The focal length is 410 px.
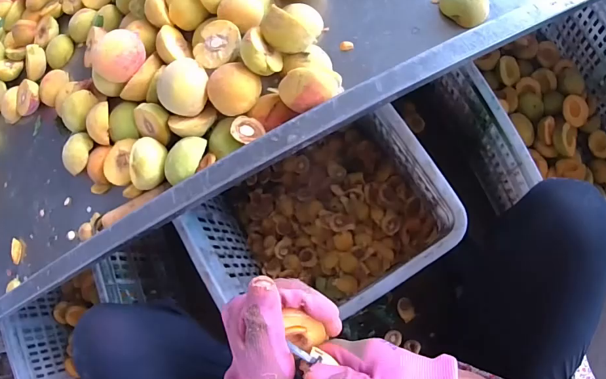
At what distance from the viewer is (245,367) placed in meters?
0.309

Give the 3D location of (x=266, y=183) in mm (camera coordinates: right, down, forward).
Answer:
(-76, -13, 843)

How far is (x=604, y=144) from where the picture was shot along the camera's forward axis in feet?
2.219

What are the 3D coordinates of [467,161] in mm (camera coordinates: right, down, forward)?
(331, -56, 764)

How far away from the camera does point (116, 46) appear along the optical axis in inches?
16.49

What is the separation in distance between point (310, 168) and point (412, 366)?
21.75 inches

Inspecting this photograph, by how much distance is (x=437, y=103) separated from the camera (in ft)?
2.545

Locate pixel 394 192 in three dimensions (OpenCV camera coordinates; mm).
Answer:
(164, 6, 707)

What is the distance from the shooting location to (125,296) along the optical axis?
2.210 feet

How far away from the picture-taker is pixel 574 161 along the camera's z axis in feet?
2.172

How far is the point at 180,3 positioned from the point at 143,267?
0.540 metres

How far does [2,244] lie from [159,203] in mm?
369

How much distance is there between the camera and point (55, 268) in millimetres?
430

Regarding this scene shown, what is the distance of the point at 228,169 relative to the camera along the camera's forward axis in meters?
0.399

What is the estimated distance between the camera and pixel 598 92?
0.666 metres
